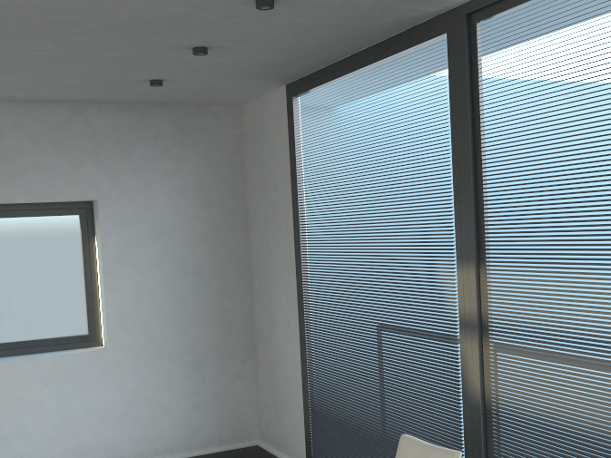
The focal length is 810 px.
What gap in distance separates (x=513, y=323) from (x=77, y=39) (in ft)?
8.22

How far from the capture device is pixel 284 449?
593cm

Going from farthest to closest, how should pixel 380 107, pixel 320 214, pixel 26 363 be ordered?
pixel 26 363 > pixel 320 214 > pixel 380 107

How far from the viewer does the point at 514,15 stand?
11.3 feet

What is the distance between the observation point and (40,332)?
233 inches

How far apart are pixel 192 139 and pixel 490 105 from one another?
3112mm

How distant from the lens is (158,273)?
20.0 feet

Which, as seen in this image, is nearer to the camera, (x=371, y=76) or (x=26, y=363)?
(x=371, y=76)

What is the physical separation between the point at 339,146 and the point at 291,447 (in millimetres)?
2295

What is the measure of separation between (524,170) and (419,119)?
83 cm

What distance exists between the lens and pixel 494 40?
358 centimetres

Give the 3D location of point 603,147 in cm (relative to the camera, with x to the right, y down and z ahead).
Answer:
(112, -31, 302)

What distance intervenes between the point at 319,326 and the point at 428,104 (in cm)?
187

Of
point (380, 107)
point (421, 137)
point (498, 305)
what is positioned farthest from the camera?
point (380, 107)

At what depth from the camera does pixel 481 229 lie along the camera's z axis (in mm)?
3675

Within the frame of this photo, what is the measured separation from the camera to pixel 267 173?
235 inches

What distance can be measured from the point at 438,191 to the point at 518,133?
64 cm

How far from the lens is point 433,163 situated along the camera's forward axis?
4.00m

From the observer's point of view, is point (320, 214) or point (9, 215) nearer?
point (320, 214)

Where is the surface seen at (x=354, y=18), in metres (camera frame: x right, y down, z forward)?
(0.24, -1.00, 3.91)

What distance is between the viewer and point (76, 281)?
6051 millimetres

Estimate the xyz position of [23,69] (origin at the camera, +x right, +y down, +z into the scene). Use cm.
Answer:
(-161, -91, 468)
